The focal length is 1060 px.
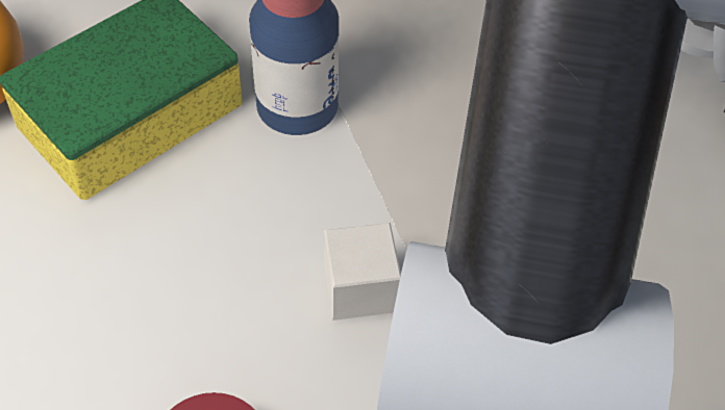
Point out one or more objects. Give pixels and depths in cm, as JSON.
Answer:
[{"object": "bottle", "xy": [295, 46], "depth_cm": 50.5}, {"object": "sponge", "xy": [123, 92], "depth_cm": 52.1}, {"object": "block", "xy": [361, 271], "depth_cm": 47.5}]

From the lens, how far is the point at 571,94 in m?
0.238

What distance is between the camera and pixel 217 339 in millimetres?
488

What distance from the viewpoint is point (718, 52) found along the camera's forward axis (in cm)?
32.9

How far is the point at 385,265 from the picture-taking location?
1.564ft

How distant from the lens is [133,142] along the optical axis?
1.721ft

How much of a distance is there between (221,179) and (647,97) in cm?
32.9

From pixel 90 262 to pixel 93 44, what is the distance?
11.3 centimetres

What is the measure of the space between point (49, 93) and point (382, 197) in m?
0.171

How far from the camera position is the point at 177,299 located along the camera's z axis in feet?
1.640

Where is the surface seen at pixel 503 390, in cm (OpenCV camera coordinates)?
(3.3, 4.4, 25.1)

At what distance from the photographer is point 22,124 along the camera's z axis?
21.22 inches

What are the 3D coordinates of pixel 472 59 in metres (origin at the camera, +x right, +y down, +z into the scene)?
(0.061, -0.081, 0.592)

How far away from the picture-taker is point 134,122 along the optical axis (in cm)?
51.5

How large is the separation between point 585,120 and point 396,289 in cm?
25.0
